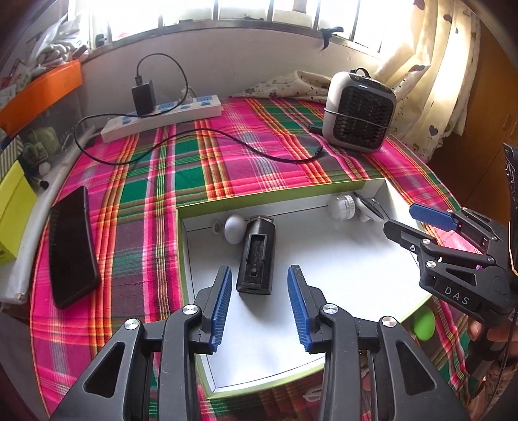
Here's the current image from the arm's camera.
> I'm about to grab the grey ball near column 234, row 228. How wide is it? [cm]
It measures about 1.8 centimetres.
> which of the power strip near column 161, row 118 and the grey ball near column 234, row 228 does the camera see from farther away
The power strip is further away.
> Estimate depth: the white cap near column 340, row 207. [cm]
Roughly 18.7 centimetres.
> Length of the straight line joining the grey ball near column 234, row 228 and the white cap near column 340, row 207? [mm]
I get 106 millimetres.
